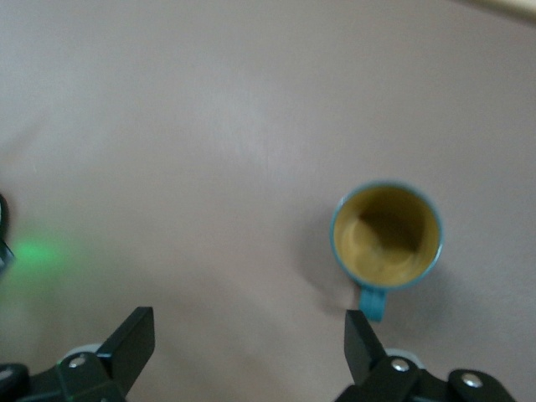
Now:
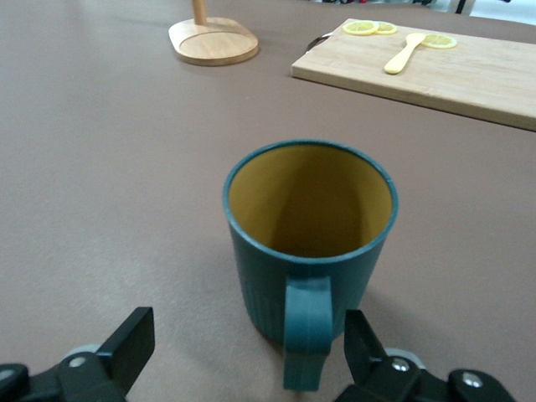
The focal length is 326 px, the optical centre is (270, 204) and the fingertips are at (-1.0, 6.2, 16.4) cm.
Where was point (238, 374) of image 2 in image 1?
[332, 292]
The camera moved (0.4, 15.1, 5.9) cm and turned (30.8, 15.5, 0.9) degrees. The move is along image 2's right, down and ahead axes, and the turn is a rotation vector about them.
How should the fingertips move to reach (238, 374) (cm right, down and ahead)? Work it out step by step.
Match in image 1: (332, 292)
Lens distortion: small
Without the rotation = (332, 292) rotated by (-30.8, -15.5, -0.9) degrees = (251, 536)
Parallax in y = 536 - 374 = 162 px
Pixels from centre = 536 - 204 = 332 px
Depth = (focal length × move down - pixels from centre × move ahead) / parallax = (326 × 15.1 - 332 × 5.9) / 162 = (4922.6 - 1958.8) / 162 = 2963.8 / 162 = 18.3 cm
Right of the camera ≈ -1.8 cm
Down from the camera ≈ 9.7 cm
From the fingertips = (right, down, depth) - fingertips = (-1.8, 9.7, 18.3) - (-1.0, 6.2, 16.4) = (-0.8, 3.5, 1.9) cm
Is that point where the fingertips would close? no
